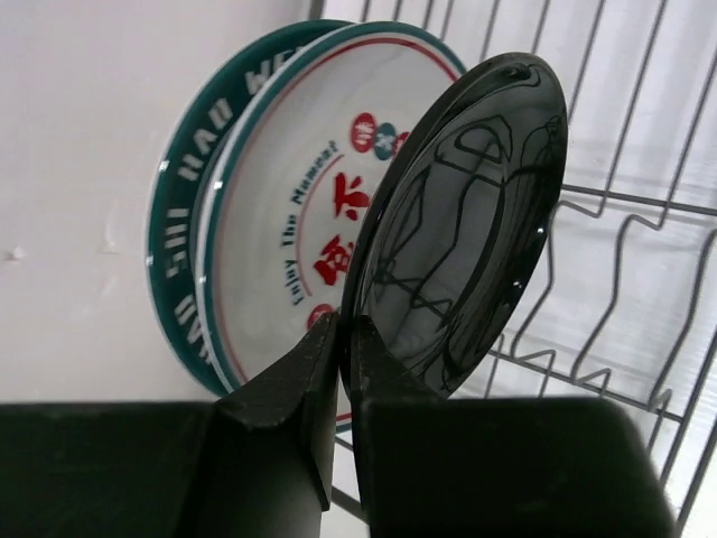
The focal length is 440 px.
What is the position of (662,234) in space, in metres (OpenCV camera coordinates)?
(0.173, -0.023, 0.250)

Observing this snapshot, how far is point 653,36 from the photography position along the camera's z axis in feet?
0.811

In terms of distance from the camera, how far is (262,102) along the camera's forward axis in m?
0.153

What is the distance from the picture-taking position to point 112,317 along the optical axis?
0.351 meters

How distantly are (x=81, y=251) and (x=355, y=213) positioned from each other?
22.0cm

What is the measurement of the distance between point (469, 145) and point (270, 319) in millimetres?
111

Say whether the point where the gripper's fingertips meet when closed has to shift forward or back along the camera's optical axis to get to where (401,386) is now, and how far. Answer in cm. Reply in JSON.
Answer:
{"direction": "back", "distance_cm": 6.5}

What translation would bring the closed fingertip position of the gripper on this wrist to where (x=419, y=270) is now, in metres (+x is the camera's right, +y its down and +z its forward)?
(0.029, -0.018, 0.027)

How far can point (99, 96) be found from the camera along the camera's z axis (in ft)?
0.957

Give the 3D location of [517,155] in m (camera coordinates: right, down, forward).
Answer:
(0.067, -0.052, 0.188)

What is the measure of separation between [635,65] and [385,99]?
160 mm

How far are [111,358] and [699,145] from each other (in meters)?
0.437

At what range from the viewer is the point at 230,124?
17.6cm

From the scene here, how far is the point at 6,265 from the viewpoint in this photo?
277mm

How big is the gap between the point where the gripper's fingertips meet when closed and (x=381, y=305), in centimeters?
2.3

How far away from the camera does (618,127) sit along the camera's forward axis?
0.257m

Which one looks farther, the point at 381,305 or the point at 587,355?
the point at 587,355

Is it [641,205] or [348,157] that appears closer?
[348,157]

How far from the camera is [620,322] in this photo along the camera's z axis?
26.2cm

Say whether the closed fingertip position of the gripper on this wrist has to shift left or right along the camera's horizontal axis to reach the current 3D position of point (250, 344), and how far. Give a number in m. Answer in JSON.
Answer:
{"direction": "left", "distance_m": 0.042}

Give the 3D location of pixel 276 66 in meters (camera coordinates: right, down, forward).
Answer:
(-0.035, -0.085, 0.178)

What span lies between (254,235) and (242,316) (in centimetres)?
3.3

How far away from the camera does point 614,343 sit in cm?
26.3

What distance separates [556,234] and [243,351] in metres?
0.204

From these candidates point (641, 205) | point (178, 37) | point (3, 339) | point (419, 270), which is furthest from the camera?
point (178, 37)

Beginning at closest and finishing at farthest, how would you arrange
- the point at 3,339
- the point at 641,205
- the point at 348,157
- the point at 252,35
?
the point at 348,157 < the point at 641,205 < the point at 3,339 < the point at 252,35

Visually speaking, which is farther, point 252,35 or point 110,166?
point 252,35
